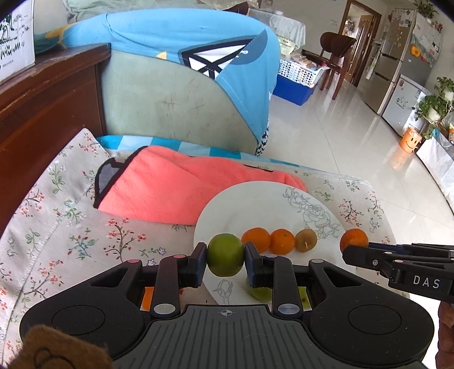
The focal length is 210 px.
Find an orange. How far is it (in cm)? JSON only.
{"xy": [259, 236], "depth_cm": 21.8}
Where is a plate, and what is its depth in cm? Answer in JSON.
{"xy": [271, 206], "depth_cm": 28.4}
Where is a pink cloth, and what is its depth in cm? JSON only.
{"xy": [164, 185], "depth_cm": 25.3}
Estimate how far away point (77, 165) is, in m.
0.26
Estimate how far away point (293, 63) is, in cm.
135.1
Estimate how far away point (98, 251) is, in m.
0.20
